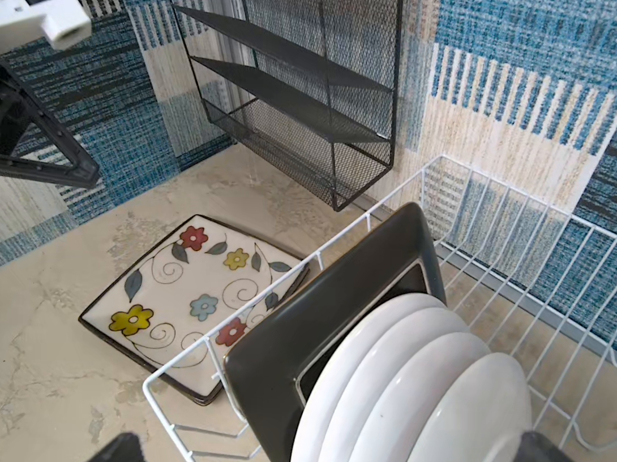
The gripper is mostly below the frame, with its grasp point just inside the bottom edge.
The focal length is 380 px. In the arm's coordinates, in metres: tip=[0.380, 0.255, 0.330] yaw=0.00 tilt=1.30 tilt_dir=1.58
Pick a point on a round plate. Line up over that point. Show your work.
Round plate: at (420, 384)
Where the gripper would land: below the image
Gap right in the image: about 0.058 m
Gap up in the image: about 0.086 m
Image right, in the arm's axes = (cos(yaw), sin(yaw)) = (cos(0.00), sin(0.00)) = (1.000, 0.000)
Image up, in the arm's axes = (-sin(yaw), cos(yaw)) = (0.000, 1.000)
Move = gap right * image right + gap up * image up = 0.058 * (1.000, 0.000) + 0.086 * (0.000, 1.000) = (0.058, 0.086) m
New position = tip + move = (0.380, 0.255) + (0.058, 0.086) = (0.438, 0.341) m
Distance to move = sqrt(0.058^2 + 0.086^2) = 0.104 m
Lined up before moving (within 0.02 m)? 0.104 >= 0.02, so no
